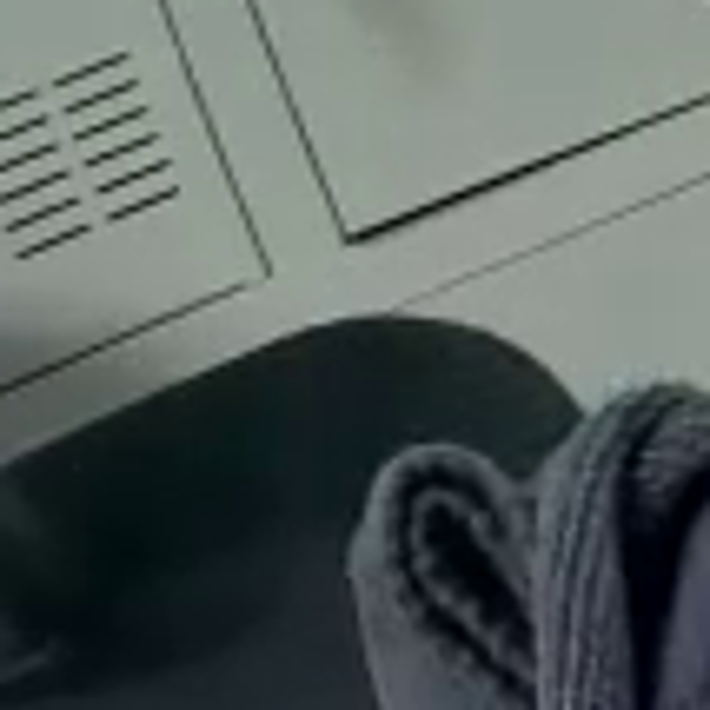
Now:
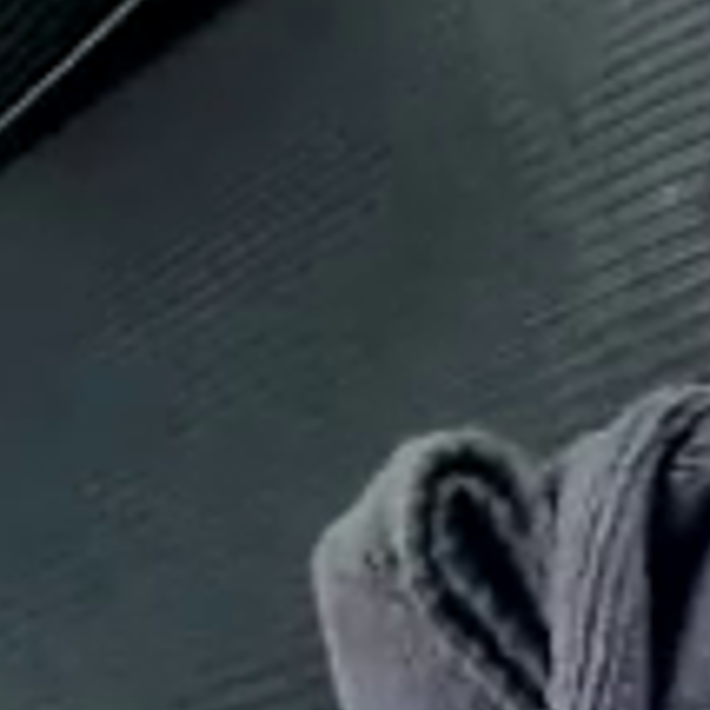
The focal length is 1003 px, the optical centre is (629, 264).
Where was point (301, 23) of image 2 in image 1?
out of view
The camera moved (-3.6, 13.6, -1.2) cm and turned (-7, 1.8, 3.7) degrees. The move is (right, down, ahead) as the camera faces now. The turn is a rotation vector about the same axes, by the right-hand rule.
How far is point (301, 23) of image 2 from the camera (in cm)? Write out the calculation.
Match in image 1: out of view, so can't triangulate
Estimated depth ≈ 20.3 cm
